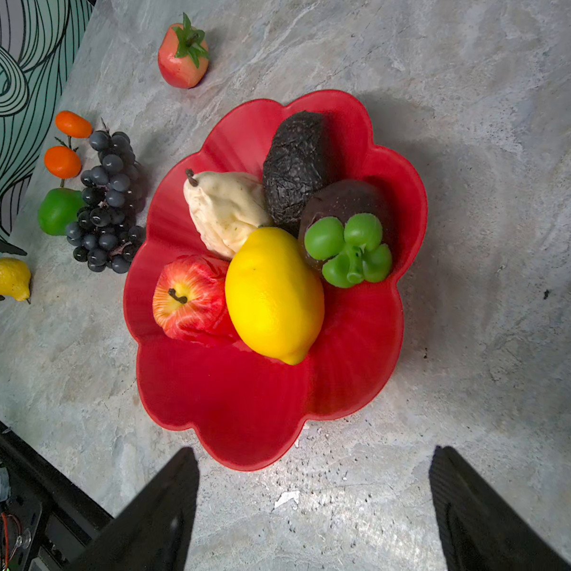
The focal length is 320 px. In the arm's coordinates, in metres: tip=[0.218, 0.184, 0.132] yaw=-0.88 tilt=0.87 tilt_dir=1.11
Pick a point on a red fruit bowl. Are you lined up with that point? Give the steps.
Red fruit bowl: pixel (238, 395)
Spot straight below the gripper: (398, 427)
Error right in the image ~ -0.112 m
Error up in the image ~ 0.018 m
Image right, in the arm's axes = (cos(yaw), sin(yaw)) = (cos(-0.88), sin(-0.88)) = (0.637, -0.771)
Image up, in the arm's axes = (-sin(yaw), cos(yaw)) = (0.771, 0.637)
Move = error right * image right + error up * image up = -0.112 * (0.637, -0.771) + 0.018 * (0.771, 0.637) = (-0.057, 0.098) m
Goal = tip + move = (0.218, 0.184) + (-0.057, 0.098) = (0.161, 0.282) m
Length of the move = sqrt((-0.057)**2 + 0.098**2) = 0.113 m
Lined up (within 0.02 m)? 0.113 >= 0.02, so no
